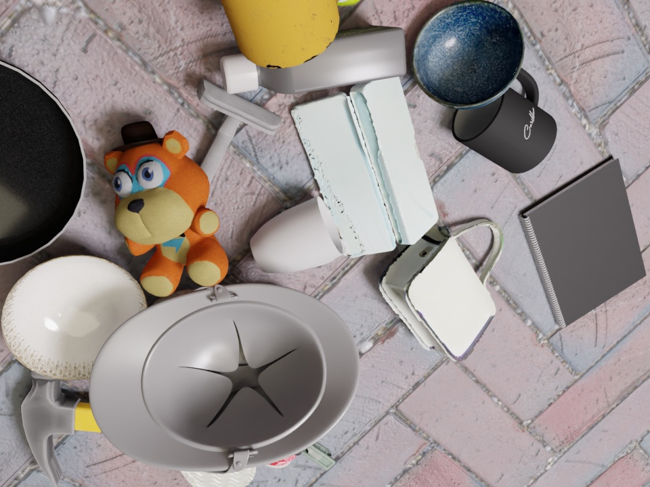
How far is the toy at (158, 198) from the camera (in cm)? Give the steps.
Edges: (130, 123), (172, 293)
Physical span ≈ 17.7 cm
Apparent span = √((172 − 130)² + (293 − 123)²) = 175 px
Focal length ≈ 620 px
Distance = focal length × physical span ÷ apparent span = 620 × 17.7 ÷ 175 = 62.7 cm
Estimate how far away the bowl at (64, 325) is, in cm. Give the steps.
Edges: (108, 260), (22, 365)
Physical span ≈ 14.4 cm
Apparent span = √((108 − 22)² + (365 − 260)²) = 136 px
Distance = focal length × physical span ÷ apparent span = 620 × 14.4 ÷ 136 = 65.6 cm
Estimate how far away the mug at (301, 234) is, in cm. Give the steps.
Edges: (254, 261), (335, 224)
Physical span ≈ 10.1 cm
Apparent span = √((335 − 254)² + (261 − 224)²) = 89 px
Distance = focal length × physical span ÷ apparent span = 620 × 10.1 ÷ 89 = 70.4 cm
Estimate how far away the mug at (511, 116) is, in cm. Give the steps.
Edges: (453, 136), (537, 84)
Physical span ≈ 11.3 cm
Apparent span = √((537 − 453)² + (136 − 84)²) = 99 px
Distance = focal length × physical span ÷ apparent span = 620 × 11.3 ÷ 99 = 70.8 cm
